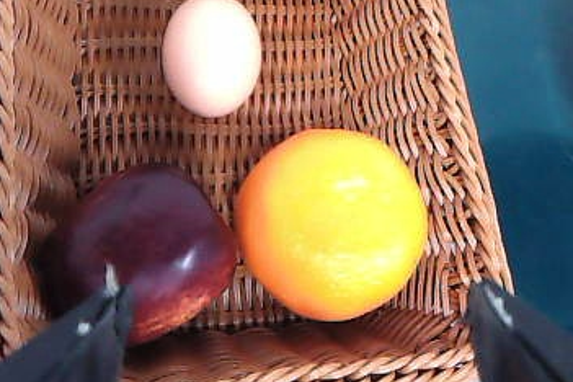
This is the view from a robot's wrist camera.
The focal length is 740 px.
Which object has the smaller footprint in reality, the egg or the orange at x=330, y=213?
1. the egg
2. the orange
1
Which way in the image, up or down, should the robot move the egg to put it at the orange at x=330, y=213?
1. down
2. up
1
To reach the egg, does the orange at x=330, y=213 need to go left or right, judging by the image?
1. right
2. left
2
